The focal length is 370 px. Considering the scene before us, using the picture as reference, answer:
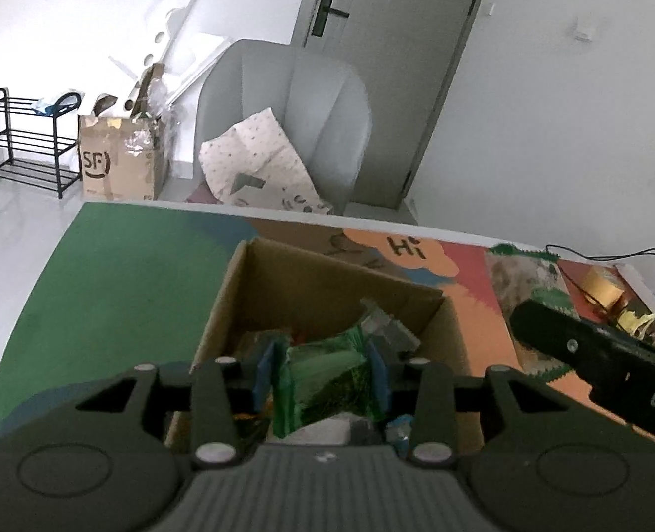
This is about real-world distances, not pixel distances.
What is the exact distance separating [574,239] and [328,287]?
109.7cm

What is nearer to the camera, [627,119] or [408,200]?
[627,119]

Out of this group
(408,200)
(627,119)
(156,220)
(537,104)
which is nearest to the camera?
(156,220)

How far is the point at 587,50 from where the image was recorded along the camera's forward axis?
34.59 inches

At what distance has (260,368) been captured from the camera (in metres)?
0.11

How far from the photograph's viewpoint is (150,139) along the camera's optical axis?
139.8 cm

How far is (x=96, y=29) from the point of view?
122.4cm

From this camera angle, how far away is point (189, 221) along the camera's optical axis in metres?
0.42

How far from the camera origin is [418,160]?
2.04 m

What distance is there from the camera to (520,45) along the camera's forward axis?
1214 mm

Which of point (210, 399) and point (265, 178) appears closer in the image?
point (210, 399)

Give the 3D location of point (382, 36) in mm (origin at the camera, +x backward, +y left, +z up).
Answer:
(-1563, -276, 1137)

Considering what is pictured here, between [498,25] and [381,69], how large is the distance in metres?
0.65

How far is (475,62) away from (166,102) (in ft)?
4.89

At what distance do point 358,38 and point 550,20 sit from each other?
3.030ft

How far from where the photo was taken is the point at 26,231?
1.24 metres

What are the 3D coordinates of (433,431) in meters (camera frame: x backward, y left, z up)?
(-0.067, -0.021, -0.033)

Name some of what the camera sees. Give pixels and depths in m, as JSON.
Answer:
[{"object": "crinkly green packet", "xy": [328, 382], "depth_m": 0.122}, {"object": "cardboard box", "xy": [328, 292], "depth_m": 0.264}]
